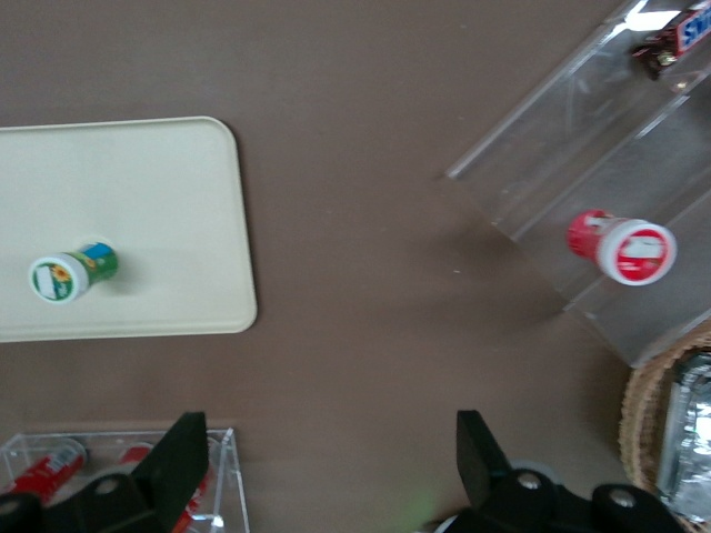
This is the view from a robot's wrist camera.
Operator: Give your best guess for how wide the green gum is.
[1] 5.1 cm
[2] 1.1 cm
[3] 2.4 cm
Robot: 1
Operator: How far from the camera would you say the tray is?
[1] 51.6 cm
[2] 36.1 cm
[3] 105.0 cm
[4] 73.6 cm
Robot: 1
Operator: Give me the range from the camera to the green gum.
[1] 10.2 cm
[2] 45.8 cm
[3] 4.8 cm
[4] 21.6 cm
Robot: 2
